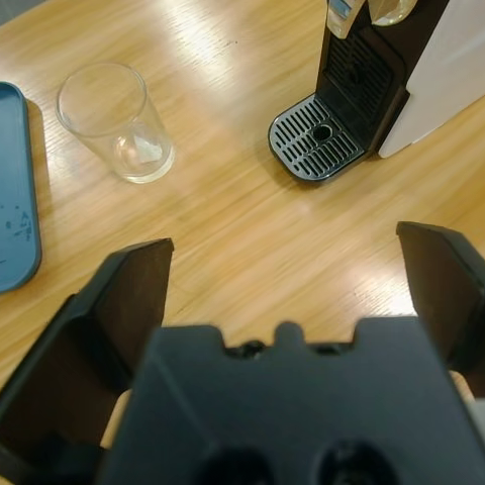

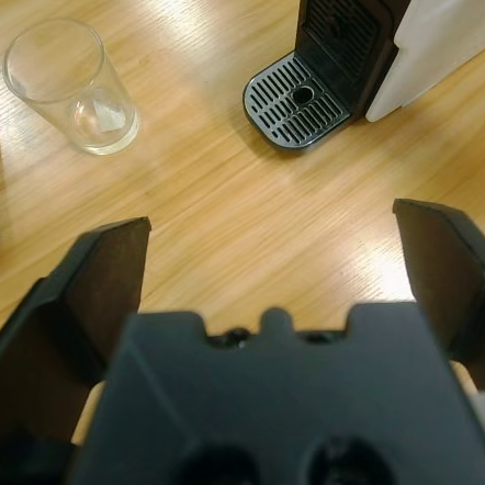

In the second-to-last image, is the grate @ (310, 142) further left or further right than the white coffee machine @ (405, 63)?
Left.
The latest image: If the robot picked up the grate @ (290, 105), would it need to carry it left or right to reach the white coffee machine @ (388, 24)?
Right.
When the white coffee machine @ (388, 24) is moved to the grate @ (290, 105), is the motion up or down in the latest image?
Down.
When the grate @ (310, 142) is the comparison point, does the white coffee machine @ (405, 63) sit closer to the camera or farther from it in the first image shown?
Closer.
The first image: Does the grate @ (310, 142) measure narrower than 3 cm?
No.
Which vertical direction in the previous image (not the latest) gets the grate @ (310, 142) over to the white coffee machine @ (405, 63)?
Up.
